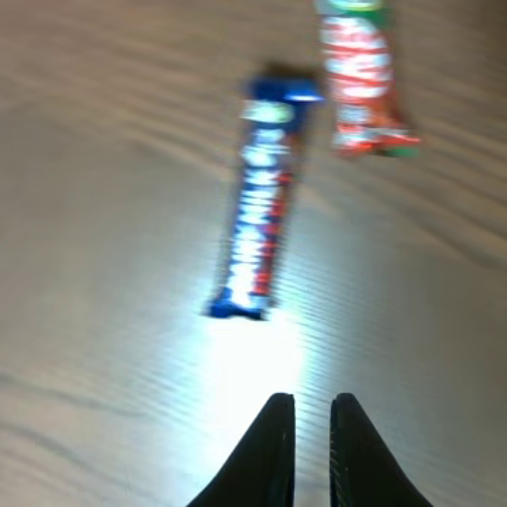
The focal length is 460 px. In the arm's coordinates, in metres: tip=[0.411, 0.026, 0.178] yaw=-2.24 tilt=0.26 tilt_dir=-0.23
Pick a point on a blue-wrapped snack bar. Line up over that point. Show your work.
Blue-wrapped snack bar: pixel (264, 197)
Spot straight below the gripper: (343, 243)
Gap right in the picture: about -0.045 m
Gap up in the picture: about 0.028 m
Picture right, in the arm's axes = (cos(yaw), sin(yaw)) = (cos(-2.24), sin(-2.24)) = (-0.620, -0.784)
Picture up, in the arm's axes = (-sin(yaw), cos(yaw)) = (0.784, -0.620)
Move = gap right * picture right + gap up * picture up = -0.045 * (-0.620, -0.784) + 0.028 * (0.784, -0.620) = (0.050, 0.018) m
Goal = tip + move = (0.411, 0.026) + (0.050, 0.018) = (0.461, 0.044) m
Length of the move = sqrt(0.050^2 + 0.018^2) = 0.053 m
Lined up already (within 0.02 m)? 0.053 >= 0.02, so no
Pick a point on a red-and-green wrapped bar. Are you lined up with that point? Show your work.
Red-and-green wrapped bar: pixel (358, 78)
Spot straight below the gripper: (343, 243)
Gap right in the picture: about 0.006 m
Gap up in the picture: about 0.094 m
Picture right, in the arm's axes = (cos(yaw), sin(yaw)) = (cos(-2.24), sin(-2.24)) = (-0.620, -0.784)
Picture up, in the arm's axes = (-sin(yaw), cos(yaw)) = (0.784, -0.620)
Move = gap right * picture right + gap up * picture up = 0.006 * (-0.620, -0.784) + 0.094 * (0.784, -0.620) = (0.070, -0.063) m
Goal = tip + move = (0.411, 0.026) + (0.070, -0.063) = (0.481, -0.037) m
Length of the move = sqrt(0.070^2 + (-0.063)^2) = 0.094 m
Lined up (within 0.02 m)? 0.094 >= 0.02, so no
